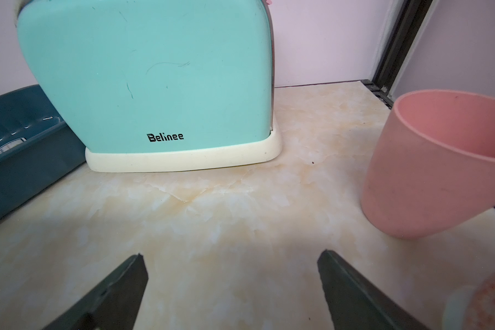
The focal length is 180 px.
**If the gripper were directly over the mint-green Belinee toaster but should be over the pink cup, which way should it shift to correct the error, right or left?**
right

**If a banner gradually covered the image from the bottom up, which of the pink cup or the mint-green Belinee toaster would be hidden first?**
the pink cup

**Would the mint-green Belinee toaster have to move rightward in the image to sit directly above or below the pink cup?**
yes

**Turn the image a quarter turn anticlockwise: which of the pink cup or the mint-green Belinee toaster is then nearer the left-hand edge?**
the mint-green Belinee toaster

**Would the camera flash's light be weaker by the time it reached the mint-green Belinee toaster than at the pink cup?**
yes

